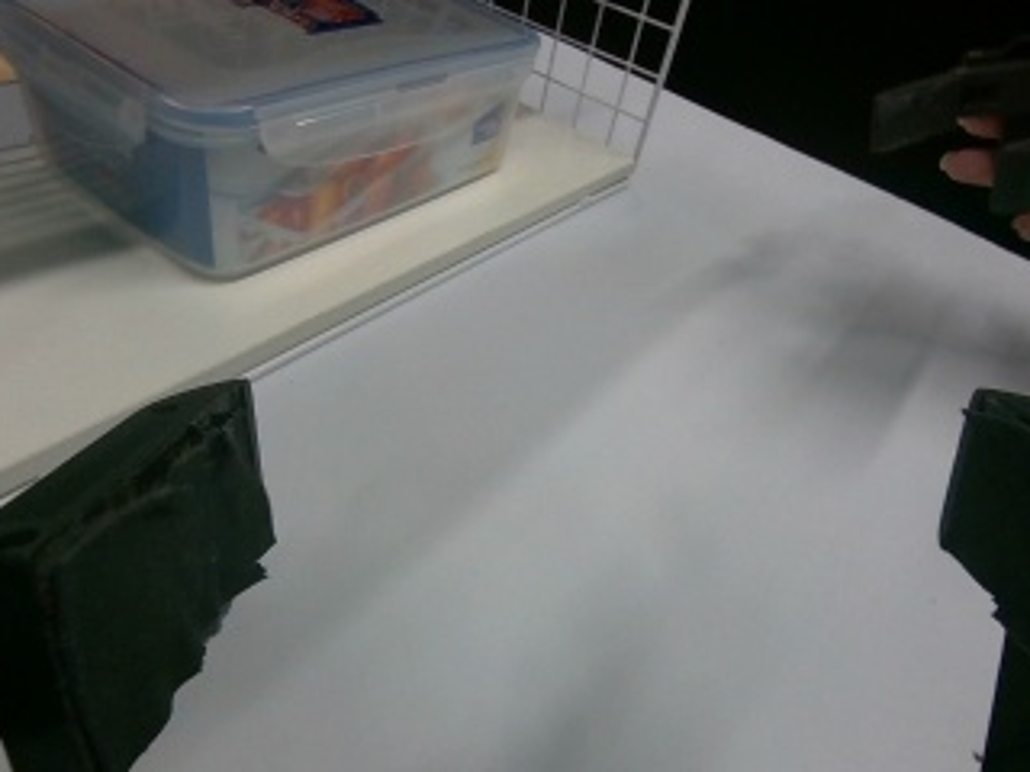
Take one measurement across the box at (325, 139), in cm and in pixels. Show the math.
True size ≈ 19.6 cm
Opposite edges: (40, 139), (506, 139)
Apparent size = 506 - 40 = 466 px
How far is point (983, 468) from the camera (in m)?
0.079
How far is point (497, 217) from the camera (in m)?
0.337
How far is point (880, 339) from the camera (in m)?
0.358
